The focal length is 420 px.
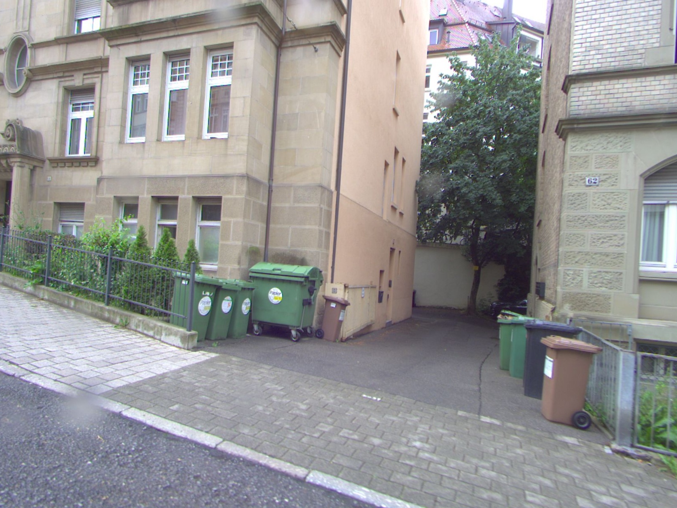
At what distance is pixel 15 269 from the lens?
30.6 feet

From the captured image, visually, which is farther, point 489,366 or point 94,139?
point 94,139

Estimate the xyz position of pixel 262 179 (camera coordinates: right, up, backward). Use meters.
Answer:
(-1.67, 1.58, -9.23)

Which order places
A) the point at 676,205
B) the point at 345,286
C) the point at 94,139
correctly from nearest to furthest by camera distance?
the point at 676,205, the point at 345,286, the point at 94,139

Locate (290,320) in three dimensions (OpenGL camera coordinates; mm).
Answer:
(-938, -1238, -8029)

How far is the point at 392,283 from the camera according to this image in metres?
16.1

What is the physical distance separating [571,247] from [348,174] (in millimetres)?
5444

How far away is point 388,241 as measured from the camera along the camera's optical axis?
1501 centimetres

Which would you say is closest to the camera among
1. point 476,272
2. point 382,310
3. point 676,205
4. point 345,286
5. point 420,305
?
point 676,205

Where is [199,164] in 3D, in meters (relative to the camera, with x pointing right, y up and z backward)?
(-3.01, 1.86, -8.98)

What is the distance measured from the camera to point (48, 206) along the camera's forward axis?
38.5 feet

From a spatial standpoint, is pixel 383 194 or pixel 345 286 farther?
pixel 383 194

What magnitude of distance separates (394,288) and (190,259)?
32.6ft

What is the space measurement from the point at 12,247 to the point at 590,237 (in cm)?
1357

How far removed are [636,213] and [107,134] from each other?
11039 mm

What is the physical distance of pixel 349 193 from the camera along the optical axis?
11.0m

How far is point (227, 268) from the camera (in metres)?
8.55

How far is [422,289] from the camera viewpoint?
2753cm

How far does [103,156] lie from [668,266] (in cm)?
1292

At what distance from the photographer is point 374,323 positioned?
13190mm

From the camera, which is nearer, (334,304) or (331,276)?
(334,304)

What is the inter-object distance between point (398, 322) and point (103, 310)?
12.3m

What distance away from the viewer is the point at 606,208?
7.29 m
